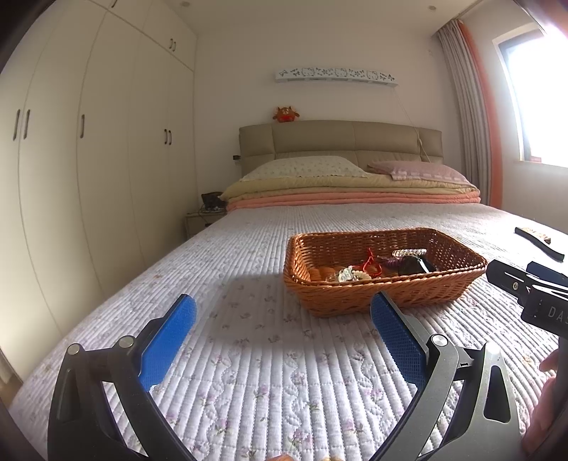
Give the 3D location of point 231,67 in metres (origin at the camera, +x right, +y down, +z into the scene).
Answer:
(-0.513, -1.645, 1.642)

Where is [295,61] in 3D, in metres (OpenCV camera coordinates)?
(0.108, -1.652, 1.590)

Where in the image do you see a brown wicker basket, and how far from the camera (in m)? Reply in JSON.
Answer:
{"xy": [352, 296], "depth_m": 0.224}

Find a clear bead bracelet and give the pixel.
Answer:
(409, 253)

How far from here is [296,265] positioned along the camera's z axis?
283mm

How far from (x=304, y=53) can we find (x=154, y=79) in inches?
54.36

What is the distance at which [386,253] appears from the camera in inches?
14.56

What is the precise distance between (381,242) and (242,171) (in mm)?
1625

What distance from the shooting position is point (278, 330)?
240 mm

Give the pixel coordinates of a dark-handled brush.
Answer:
(540, 243)

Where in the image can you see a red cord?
[372, 262]

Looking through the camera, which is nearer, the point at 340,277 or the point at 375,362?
the point at 375,362

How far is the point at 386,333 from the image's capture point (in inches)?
3.51

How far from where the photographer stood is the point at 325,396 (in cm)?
14.5

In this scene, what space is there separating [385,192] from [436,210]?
330 mm

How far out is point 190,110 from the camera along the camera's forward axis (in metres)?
1.747

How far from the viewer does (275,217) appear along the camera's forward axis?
2.882 feet

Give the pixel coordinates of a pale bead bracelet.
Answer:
[350,275]

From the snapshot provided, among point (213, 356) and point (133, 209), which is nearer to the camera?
point (213, 356)

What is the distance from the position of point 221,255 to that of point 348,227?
396 mm

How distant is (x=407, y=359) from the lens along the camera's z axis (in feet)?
0.220

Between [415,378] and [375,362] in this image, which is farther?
[375,362]
